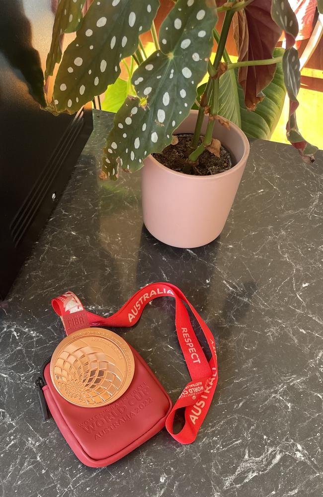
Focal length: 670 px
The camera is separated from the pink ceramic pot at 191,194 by 759 mm.
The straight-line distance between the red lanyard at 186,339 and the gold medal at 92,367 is 116 mm.
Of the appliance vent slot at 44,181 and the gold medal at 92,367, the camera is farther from the appliance vent slot.
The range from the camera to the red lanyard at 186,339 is 760 mm.
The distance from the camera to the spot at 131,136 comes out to 694 mm.
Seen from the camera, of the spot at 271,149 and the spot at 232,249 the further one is the spot at 271,149.
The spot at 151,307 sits 797 mm from the camera.
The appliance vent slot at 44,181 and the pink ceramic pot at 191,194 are 200 mm apart.
